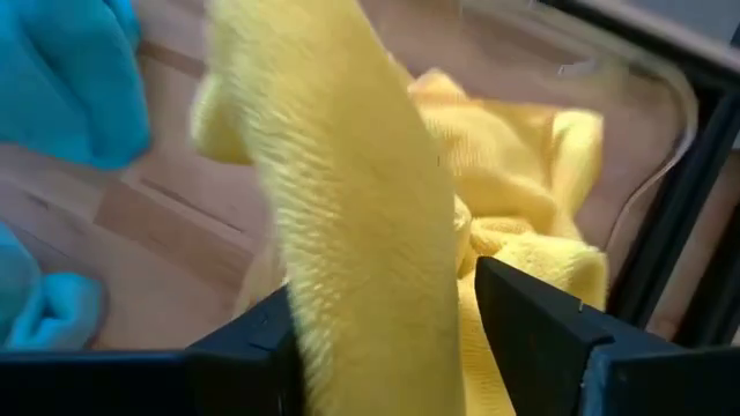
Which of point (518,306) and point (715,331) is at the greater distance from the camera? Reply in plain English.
Point (715,331) is further.
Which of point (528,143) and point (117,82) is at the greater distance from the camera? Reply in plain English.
Point (117,82) is further.
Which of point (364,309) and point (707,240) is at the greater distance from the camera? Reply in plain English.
Point (707,240) is further.
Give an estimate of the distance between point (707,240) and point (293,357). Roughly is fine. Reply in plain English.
Approximately 13 inches.
